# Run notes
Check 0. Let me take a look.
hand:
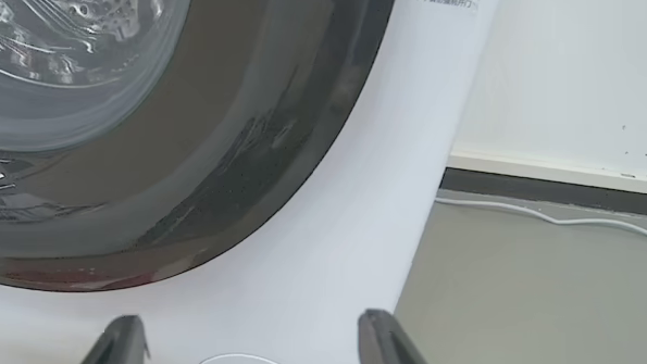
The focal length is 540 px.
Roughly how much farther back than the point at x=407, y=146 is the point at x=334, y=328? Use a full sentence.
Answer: Behind the point at x=407, y=146, at a greater camera distance, sits the point at x=334, y=328, by 10.1 cm.
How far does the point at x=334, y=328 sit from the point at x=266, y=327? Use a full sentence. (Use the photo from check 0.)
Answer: The point at x=334, y=328 lies at a distance from the point at x=266, y=327 of about 5.5 cm.
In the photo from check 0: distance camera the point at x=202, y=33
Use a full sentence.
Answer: The estimated depth of the point at x=202, y=33 from the camera is 26.4 cm.
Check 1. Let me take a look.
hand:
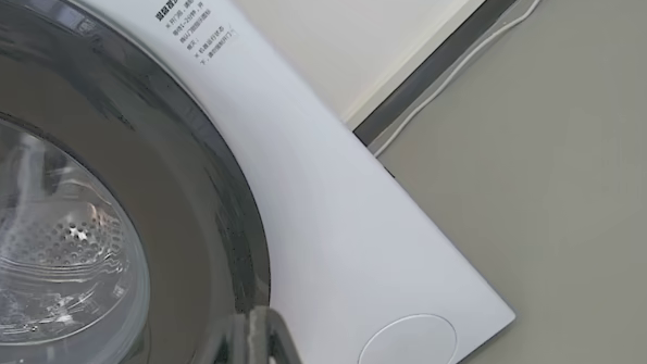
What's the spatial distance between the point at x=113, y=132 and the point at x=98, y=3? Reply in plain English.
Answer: Straight-line distance, the point at x=113, y=132 to the point at x=98, y=3: 8.2 cm.
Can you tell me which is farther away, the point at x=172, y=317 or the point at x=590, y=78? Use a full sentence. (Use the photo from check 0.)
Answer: When the point at x=172, y=317 and the point at x=590, y=78 are compared by camera distance, the farther is the point at x=590, y=78.
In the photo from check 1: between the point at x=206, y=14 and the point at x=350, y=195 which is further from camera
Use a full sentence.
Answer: Seen from the camera, of the point at x=206, y=14 and the point at x=350, y=195 the further one is the point at x=350, y=195.
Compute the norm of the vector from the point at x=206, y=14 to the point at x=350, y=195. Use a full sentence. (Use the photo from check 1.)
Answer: The direct distance between the point at x=206, y=14 and the point at x=350, y=195 works out to 18.3 cm.
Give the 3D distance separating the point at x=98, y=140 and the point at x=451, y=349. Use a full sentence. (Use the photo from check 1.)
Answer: In the real scene, the point at x=98, y=140 and the point at x=451, y=349 are separated by 42.1 cm, point to point.
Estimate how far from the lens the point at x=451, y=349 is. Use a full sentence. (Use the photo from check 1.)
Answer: The depth of the point at x=451, y=349 is 57.6 cm.
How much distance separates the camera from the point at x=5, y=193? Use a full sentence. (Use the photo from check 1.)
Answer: Measured from the camera, the point at x=5, y=193 is 39.7 cm away.
